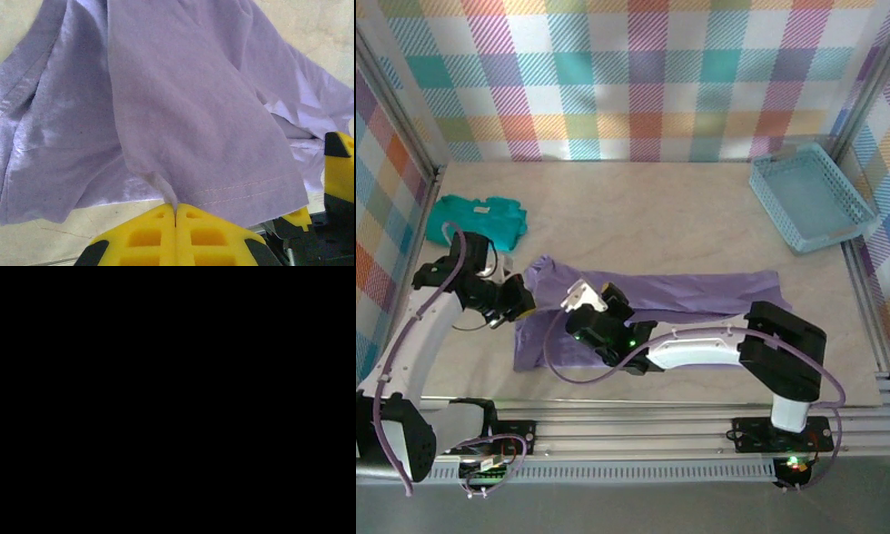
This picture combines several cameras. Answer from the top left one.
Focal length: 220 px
Input: Find the depth of the stitched hem at <221, 194>. [metres]
Output: approx. 0.130 m
Input: How far off is point <166, 70> from whoever took this picture? [metres]
Output: approx. 0.173 m
Input: Depth to point <313, 120>, please. [metres]
Output: approx. 0.373 m
Input: Is the gap between the camera and point <162, 41> smaller than 0.39 m? Reply YES or NO.
Output: YES
Input: Check if point <41, 107> is closer to camera than point <239, 177>. Reply YES or NO.
Output: NO
Input: What's the range from the camera to point <298, 48>? [metres]
Output: approx. 0.319 m
